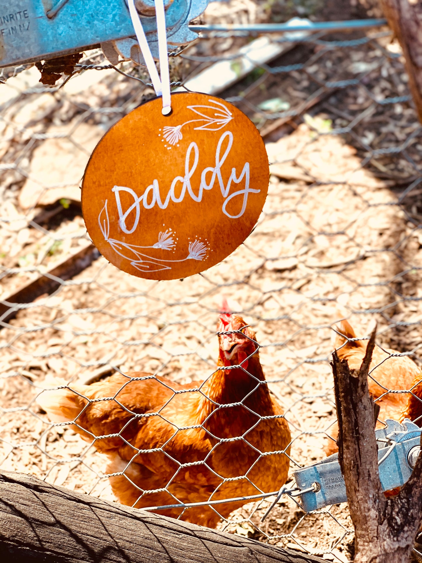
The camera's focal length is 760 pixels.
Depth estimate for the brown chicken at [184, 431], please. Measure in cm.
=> 98.7 cm
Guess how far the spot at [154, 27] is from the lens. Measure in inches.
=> 26.1 in
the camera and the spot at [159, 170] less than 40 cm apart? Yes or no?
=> no
